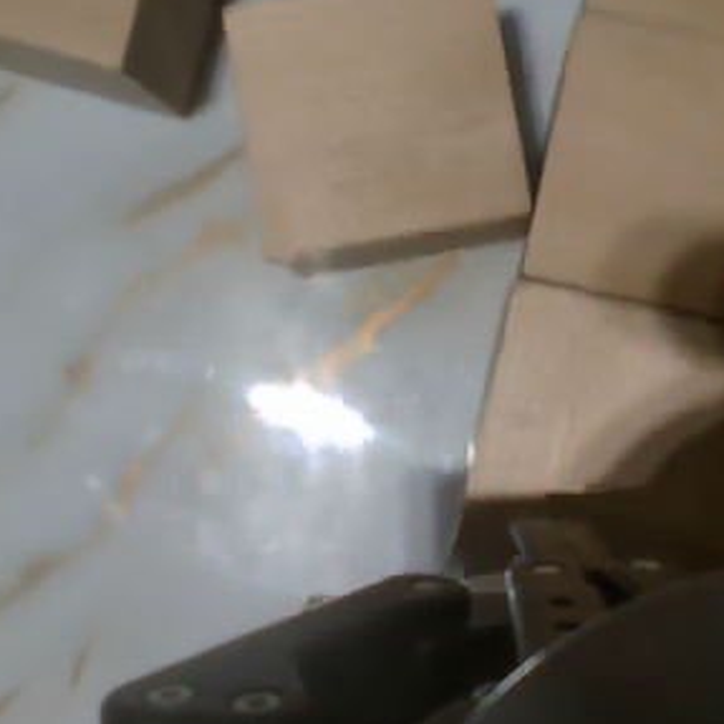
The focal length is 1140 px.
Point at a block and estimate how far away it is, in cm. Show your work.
Pixel: (369, 59)
Edges: (248, 141), (511, 92)
Span in the image = √((511 − 248)² + (141 − 92)²) = 268 px
Actual span ≈ 5.9 cm
Distance from the camera = focal length × actual span / span in the image = 1140 × 5.9 / 268 = 25.1 cm
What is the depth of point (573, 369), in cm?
24.5
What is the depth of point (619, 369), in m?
0.244
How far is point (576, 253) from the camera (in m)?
0.246
